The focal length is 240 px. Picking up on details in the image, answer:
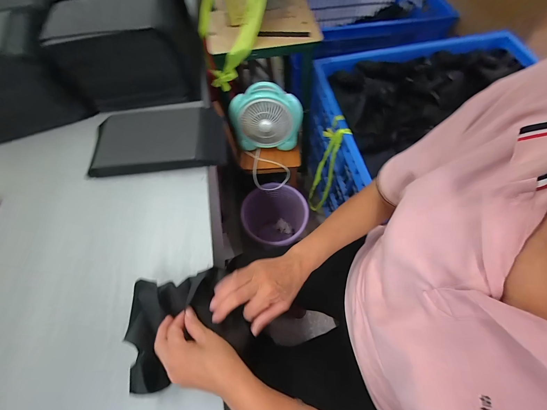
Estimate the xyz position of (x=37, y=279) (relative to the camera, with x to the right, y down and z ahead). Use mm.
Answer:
(-484, 154, 497)

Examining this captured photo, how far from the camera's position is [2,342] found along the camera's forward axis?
17.38 inches

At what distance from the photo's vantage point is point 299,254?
0.42 meters

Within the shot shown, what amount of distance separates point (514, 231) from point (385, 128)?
2.480 feet

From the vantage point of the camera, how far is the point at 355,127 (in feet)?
2.55

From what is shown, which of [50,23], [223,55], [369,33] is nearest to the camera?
[50,23]

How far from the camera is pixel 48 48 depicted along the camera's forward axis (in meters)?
0.46

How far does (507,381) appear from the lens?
17.2 centimetres

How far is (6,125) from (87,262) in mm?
366

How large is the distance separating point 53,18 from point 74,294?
572mm

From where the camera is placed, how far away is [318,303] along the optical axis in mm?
564

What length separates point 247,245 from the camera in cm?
103.1

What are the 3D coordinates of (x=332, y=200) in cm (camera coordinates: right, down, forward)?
(25.5, -1.8, 105.3)

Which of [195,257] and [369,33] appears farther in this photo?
[369,33]

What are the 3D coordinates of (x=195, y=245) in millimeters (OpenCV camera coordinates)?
(-155, 80, 484)

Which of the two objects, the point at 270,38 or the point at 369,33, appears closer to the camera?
the point at 270,38

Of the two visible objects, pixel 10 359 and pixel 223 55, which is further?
pixel 223 55

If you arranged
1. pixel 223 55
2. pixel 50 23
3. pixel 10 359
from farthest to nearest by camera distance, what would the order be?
pixel 223 55 → pixel 50 23 → pixel 10 359

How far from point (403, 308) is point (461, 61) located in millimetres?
1078

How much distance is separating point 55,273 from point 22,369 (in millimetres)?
170

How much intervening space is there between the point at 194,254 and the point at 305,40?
2.277 feet

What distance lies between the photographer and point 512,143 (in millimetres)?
192

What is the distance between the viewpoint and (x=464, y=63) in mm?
914
